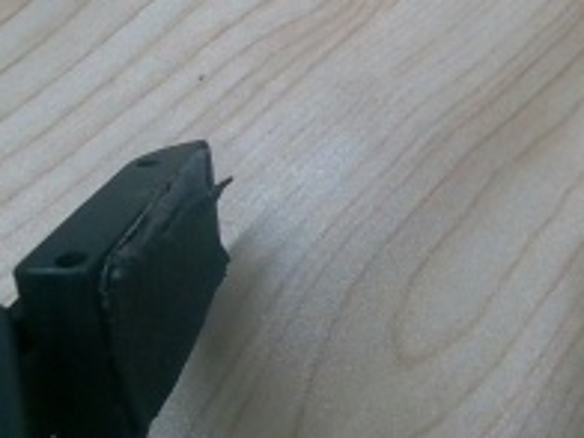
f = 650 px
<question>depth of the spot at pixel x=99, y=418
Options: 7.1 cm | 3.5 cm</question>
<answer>7.1 cm</answer>
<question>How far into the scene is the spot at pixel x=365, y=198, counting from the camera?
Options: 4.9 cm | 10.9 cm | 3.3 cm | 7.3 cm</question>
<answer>10.9 cm</answer>
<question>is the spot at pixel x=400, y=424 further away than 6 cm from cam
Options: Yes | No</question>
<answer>Yes</answer>
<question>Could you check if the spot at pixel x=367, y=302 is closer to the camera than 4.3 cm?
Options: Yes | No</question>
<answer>No</answer>
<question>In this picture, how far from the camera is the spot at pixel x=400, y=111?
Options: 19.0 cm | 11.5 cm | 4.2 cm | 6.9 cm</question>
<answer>11.5 cm</answer>
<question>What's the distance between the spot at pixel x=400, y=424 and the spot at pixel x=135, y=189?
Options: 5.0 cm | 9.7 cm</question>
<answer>5.0 cm</answer>
